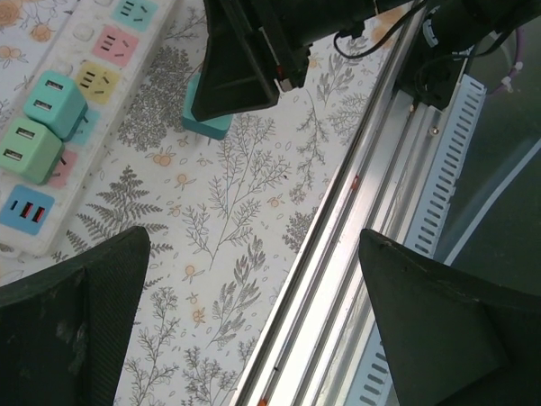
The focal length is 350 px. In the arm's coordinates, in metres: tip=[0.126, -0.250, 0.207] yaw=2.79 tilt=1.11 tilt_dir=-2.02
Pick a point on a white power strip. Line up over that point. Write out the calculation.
White power strip: pixel (125, 10)
Going straight down, the gripper lands at: (213, 256)
Gap right in the picture ≈ -0.095 m
Gap up in the picture ≈ 0.231 m
Picture right, in the arm's axes = (cos(yaw), sin(yaw)) = (cos(2.79), sin(2.79)) = (-0.939, 0.344)
Picture up, in the arm's axes = (-sin(yaw), cos(yaw)) = (-0.344, -0.939)
Move = gap right × picture right + gap up × picture up = -0.095 × (-0.939, 0.344) + 0.231 × (-0.344, -0.939) = (0.010, -0.250) m
Goal = tip + move = (0.126, -0.250) + (0.010, -0.250) = (0.136, -0.500) m
Length of the move = √(0.010² + (-0.250)²) = 0.250 m
Lined up before the move (within 0.02 m)? 0.250 ≥ 0.02, so no
